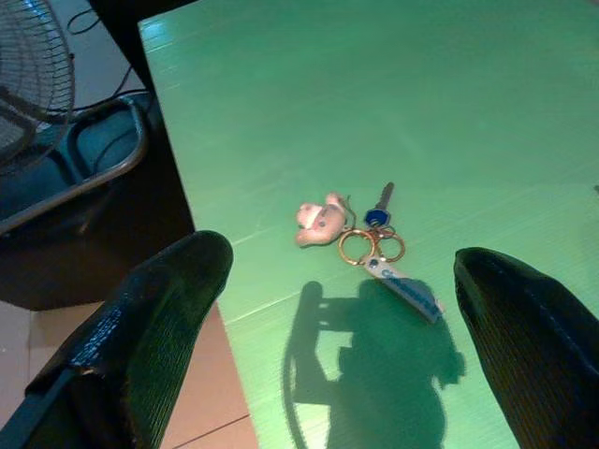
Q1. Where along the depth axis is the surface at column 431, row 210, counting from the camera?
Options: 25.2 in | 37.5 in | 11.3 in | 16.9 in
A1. 11.3 in

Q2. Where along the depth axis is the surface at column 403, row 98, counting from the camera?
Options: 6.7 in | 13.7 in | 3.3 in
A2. 13.7 in

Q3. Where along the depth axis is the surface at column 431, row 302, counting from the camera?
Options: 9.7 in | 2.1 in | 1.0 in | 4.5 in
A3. 9.7 in

